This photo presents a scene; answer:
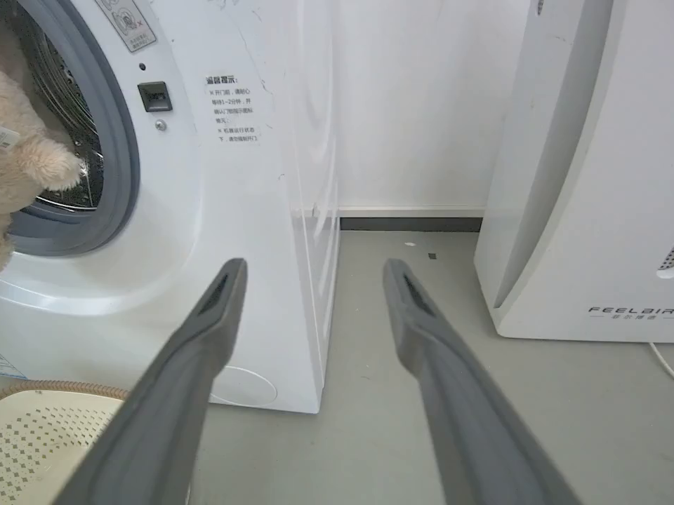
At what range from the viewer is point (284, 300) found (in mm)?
363

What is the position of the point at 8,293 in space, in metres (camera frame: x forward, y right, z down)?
(0.415, -0.437, 0.055)

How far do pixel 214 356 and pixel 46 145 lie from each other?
28.7cm

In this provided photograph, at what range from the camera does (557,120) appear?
0.423 metres

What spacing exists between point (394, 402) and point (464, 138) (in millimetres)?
545

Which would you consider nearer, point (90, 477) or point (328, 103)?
point (90, 477)

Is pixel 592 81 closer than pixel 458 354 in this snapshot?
No

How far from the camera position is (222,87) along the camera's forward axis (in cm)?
23.1

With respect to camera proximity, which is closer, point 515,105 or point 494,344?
point 515,105

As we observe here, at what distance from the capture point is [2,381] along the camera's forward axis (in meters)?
0.598

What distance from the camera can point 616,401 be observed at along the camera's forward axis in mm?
548

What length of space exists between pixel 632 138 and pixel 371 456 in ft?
1.664

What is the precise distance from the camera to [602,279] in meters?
0.512

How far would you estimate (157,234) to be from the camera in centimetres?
34.6

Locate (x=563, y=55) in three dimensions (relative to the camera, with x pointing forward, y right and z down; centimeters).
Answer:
(39.3, 25.2, -22.0)

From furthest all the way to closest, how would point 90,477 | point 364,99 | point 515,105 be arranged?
point 364,99, point 515,105, point 90,477

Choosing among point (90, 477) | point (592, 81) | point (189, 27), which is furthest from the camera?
point (592, 81)

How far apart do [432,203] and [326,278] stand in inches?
15.42

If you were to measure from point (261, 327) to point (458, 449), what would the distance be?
13.89 inches

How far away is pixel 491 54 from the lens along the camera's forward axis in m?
0.641

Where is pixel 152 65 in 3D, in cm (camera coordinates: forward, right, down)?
(24.2, -13.7, -14.0)

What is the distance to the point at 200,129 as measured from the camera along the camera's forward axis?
0.822ft

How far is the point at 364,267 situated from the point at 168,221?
1.787ft
